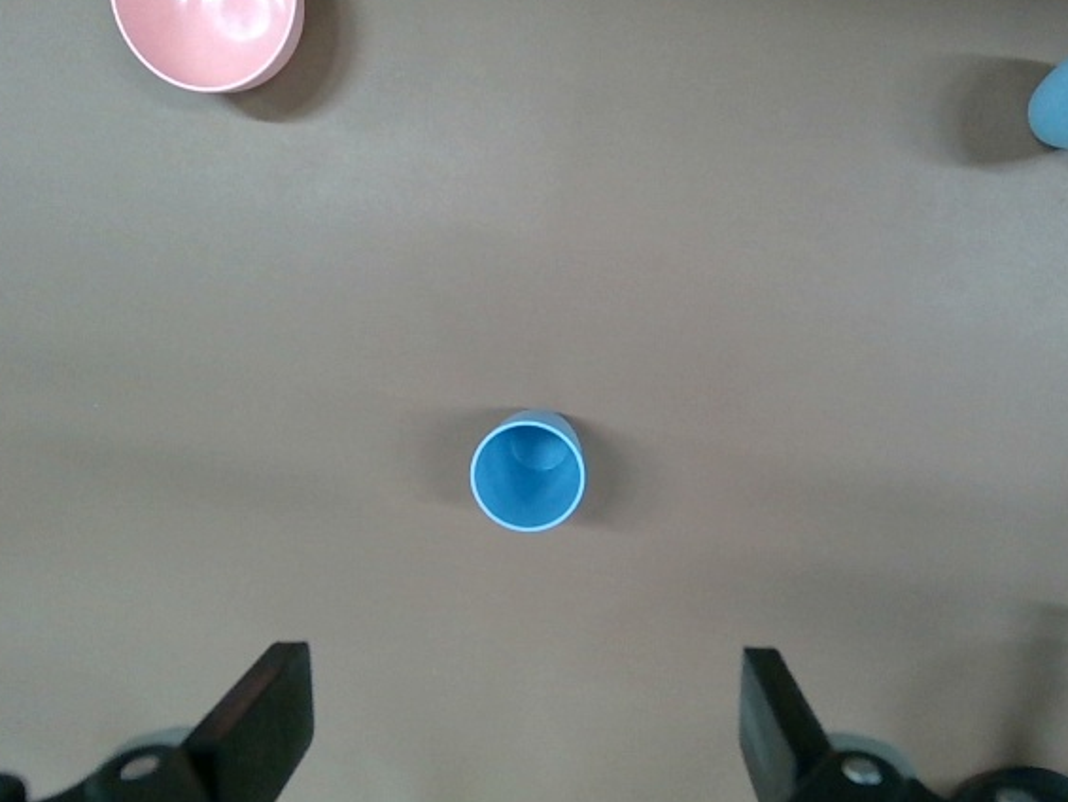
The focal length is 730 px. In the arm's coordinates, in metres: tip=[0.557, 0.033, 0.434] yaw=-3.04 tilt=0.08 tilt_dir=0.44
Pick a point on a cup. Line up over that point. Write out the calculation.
Cup: pixel (528, 466)
Spot straight below the gripper: (602, 395)
Gap right in the picture: about -0.062 m
Gap up in the picture: about -0.059 m
Picture right, in the arm's axes = (cos(yaw), sin(yaw)) = (cos(-3.04), sin(-3.04)) = (-0.995, -0.101)
Picture up, in the arm's axes = (-sin(yaw), cos(yaw)) = (0.101, -0.995)
Move = gap right * picture right + gap up * picture up = -0.062 * (-0.995, -0.101) + (-0.059) * (0.101, -0.995) = (0.056, 0.065) m
New position = tip + move = (0.557, 0.033) + (0.056, 0.065) = (0.613, 0.098) m
Length of the move = sqrt(0.056^2 + 0.065^2) = 0.086 m
Lined up already (within 0.02 m)? 0.086 >= 0.02, so no
